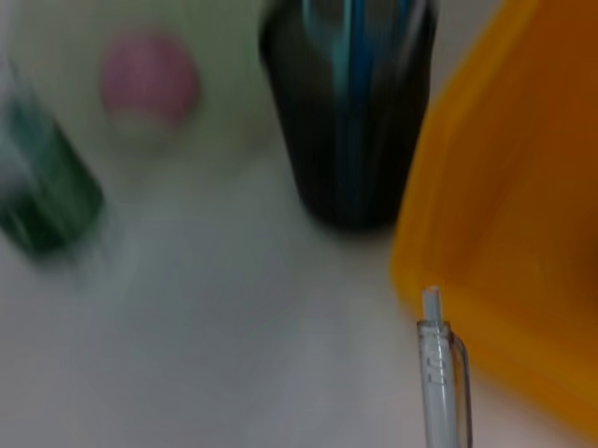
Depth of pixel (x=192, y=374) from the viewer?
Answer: around 33.0 centimeters
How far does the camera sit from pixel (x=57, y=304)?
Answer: around 37.1 centimeters
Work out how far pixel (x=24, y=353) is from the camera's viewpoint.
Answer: around 35.9 centimeters
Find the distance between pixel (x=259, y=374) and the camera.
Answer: around 32.2 centimeters
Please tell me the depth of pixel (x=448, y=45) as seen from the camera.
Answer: around 43.0 centimeters
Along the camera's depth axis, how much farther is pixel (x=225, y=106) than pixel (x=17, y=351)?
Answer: around 6.1 centimeters
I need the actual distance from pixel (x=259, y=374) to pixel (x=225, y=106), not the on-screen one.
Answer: around 20.2 centimeters
